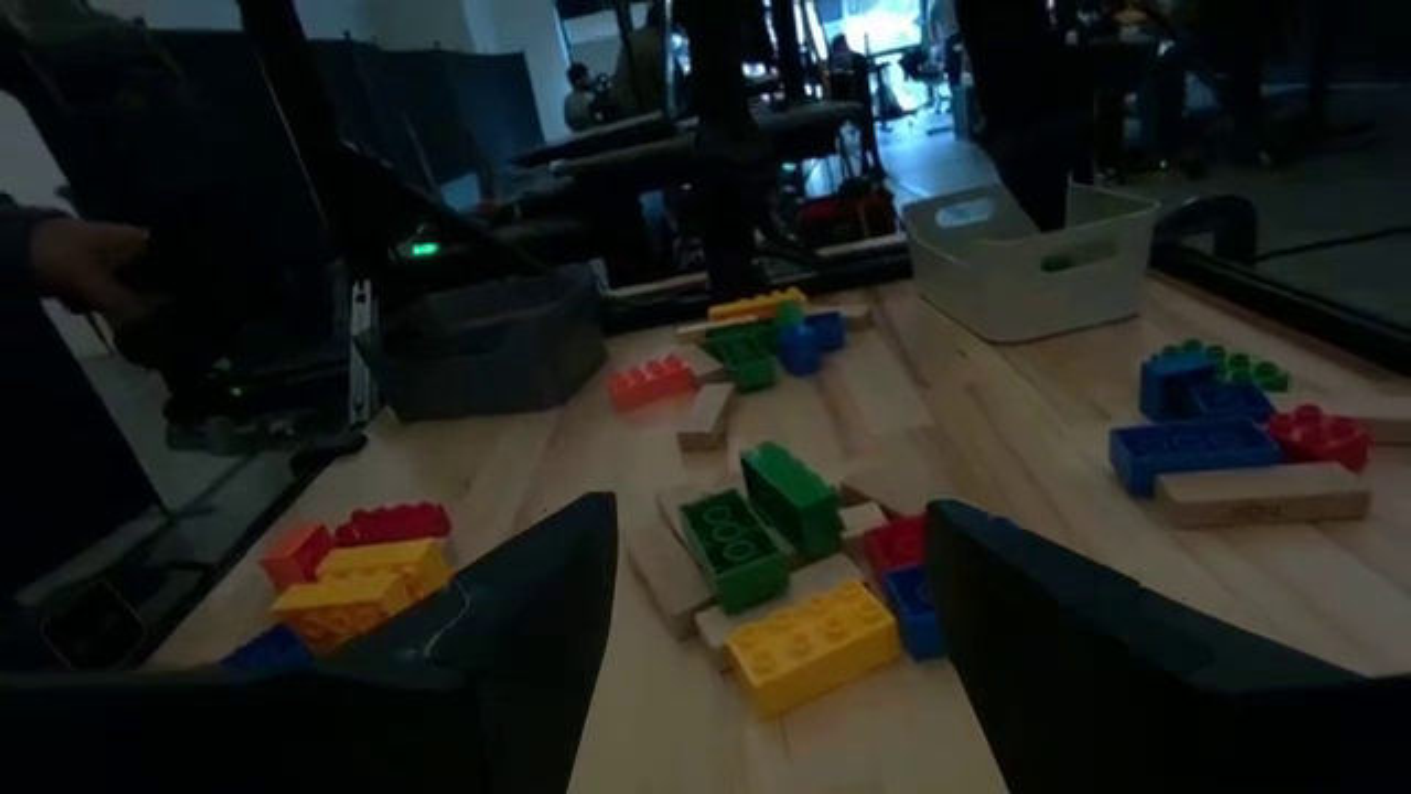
the green brick near (733, 543) range from camera	32.3 cm
the green brick near (733, 543) width across	3.3 cm
